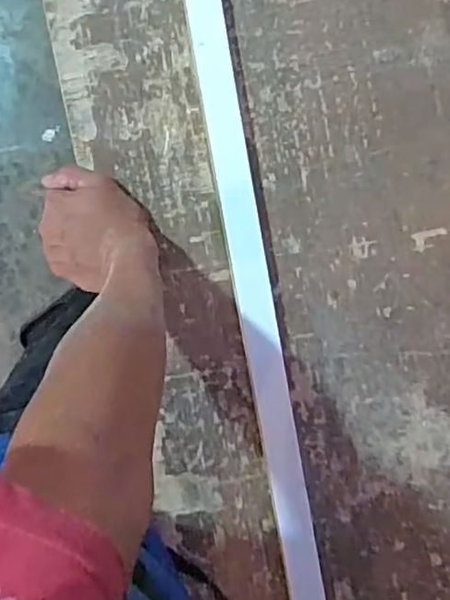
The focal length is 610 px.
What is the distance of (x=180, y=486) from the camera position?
605 mm

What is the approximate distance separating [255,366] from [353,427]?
0.380ft

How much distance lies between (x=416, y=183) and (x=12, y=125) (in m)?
0.955

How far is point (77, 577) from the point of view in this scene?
0.719 ft

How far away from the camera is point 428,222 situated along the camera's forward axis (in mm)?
597

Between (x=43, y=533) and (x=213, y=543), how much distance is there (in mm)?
430

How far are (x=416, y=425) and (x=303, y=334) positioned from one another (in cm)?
13.7

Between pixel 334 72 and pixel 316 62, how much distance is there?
0.064 feet

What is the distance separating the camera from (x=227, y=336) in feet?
1.924

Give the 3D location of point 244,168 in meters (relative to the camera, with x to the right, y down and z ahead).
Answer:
(0.014, -0.119, 0.537)

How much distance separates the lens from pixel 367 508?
0.640m

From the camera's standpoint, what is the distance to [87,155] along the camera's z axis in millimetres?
532

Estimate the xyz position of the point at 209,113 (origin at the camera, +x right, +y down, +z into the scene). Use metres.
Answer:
(-0.016, -0.167, 0.526)

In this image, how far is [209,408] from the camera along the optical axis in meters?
0.597

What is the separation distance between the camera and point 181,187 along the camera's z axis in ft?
1.815

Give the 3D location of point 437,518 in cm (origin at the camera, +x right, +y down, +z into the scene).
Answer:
(19.2, 19.9, 65.4)

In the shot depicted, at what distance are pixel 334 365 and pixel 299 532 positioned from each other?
156mm

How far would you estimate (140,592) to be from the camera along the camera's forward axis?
46.7 centimetres
